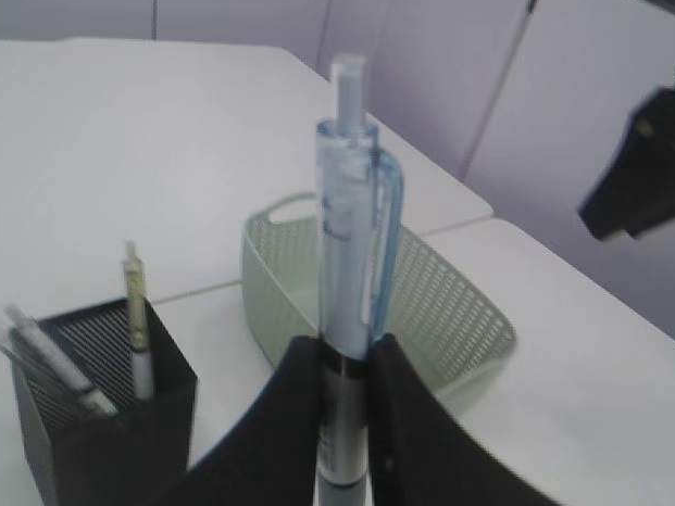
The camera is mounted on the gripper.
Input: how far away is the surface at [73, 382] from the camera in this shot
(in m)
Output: about 0.29 m
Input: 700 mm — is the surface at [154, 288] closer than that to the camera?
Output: yes
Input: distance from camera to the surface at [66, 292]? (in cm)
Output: about 45 cm
